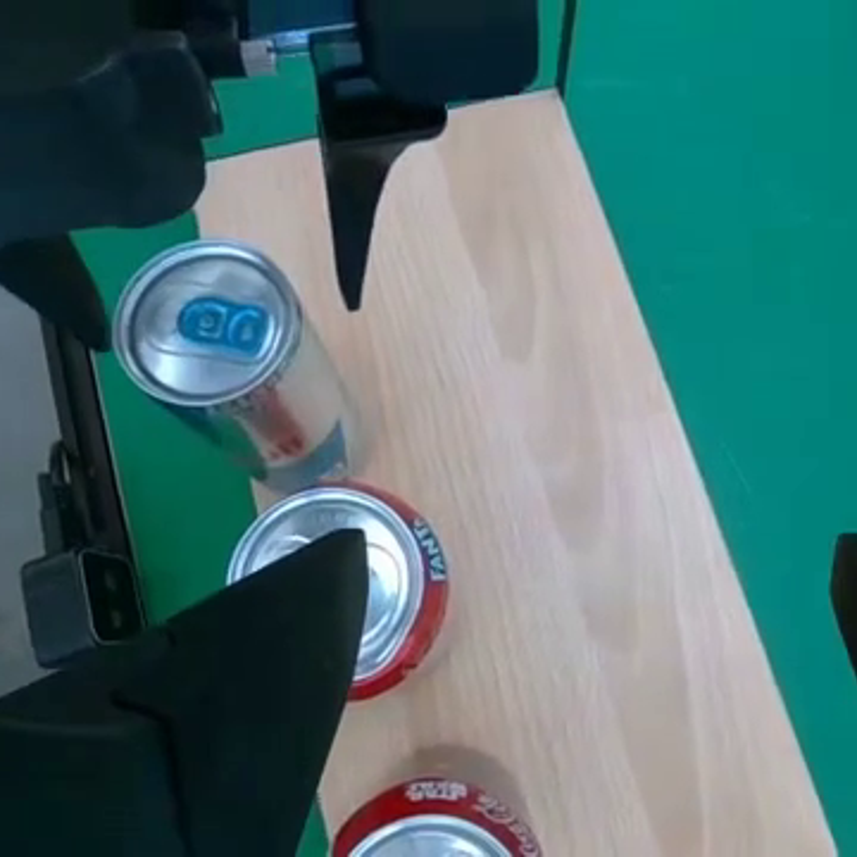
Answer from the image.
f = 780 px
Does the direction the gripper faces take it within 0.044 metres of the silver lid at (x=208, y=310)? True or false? false
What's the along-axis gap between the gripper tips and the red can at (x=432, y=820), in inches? about 2.5 inches
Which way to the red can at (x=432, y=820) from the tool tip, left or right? left
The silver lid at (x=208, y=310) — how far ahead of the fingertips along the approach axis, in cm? about 12.5 centimetres
